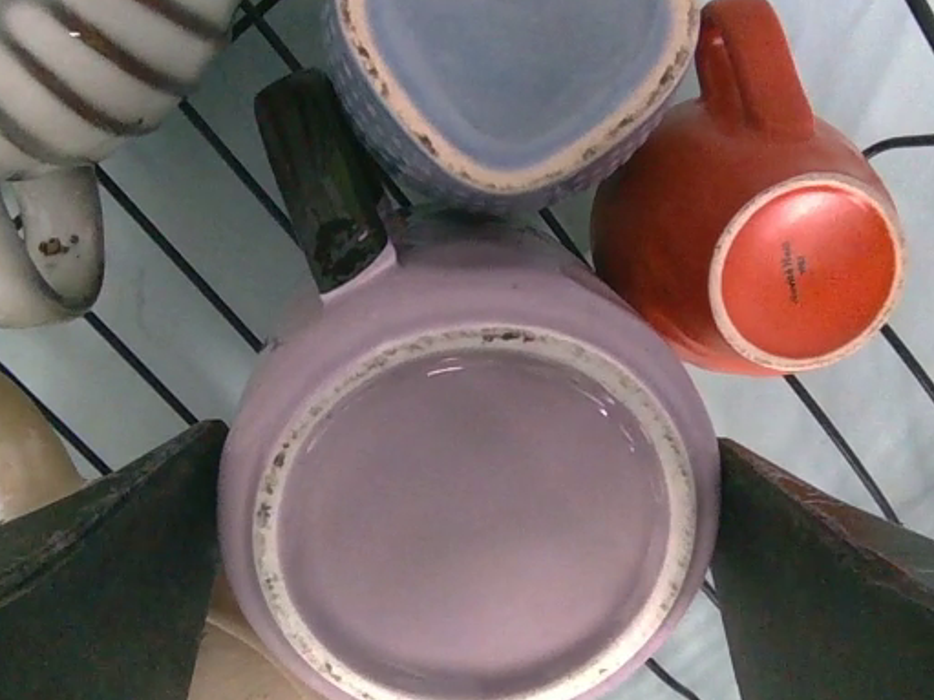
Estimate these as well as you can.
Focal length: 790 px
[request] If your eyes travel up the frame, which of the mauve cup at (470,483) or the orange cup at (744,218) is the final one they meet?
A: the mauve cup
B: the orange cup
[reply] B
[request] Would a sideways shift to the camera's right take the gripper away from or toward the orange cup at (744,218)?
A: toward
B: away from
[reply] A
[request] If a robot used the mauve cup at (470,483)'s position as its estimate of where the orange cup at (744,218) is, which way would that estimate be off in the image, right or left?
A: left
B: right
[reply] A
